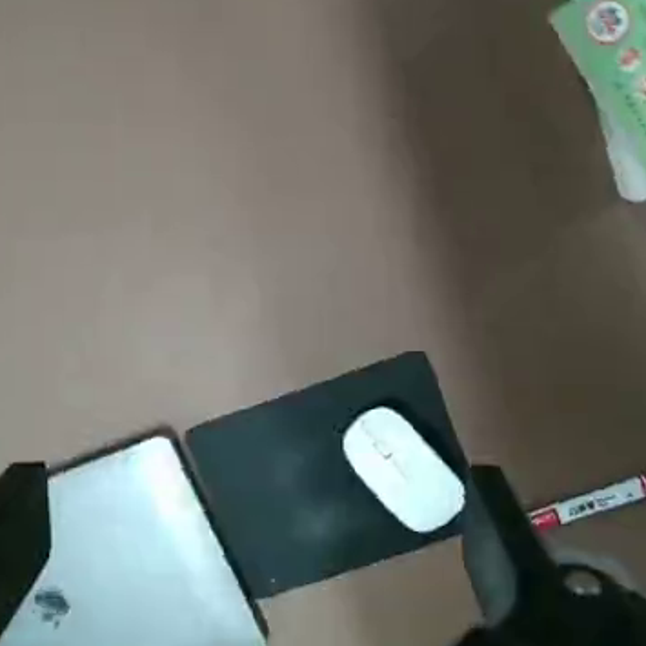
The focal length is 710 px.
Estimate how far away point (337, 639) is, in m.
0.60
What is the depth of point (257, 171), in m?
0.54
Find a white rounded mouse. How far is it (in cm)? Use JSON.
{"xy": [395, 463], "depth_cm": 54.8}
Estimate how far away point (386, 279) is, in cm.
55.3
